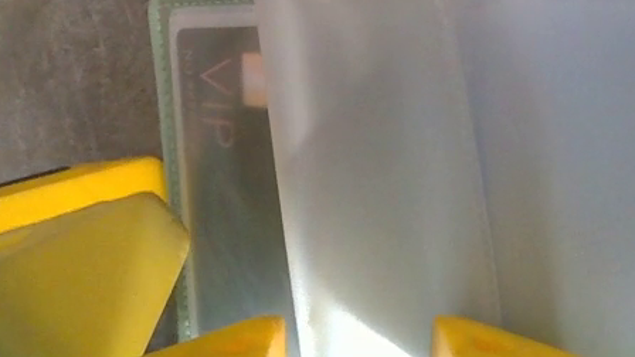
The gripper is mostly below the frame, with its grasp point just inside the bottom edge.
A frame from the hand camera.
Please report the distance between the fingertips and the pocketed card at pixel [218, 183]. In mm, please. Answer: 55 millimetres
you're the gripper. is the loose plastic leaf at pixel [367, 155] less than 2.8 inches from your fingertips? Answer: yes
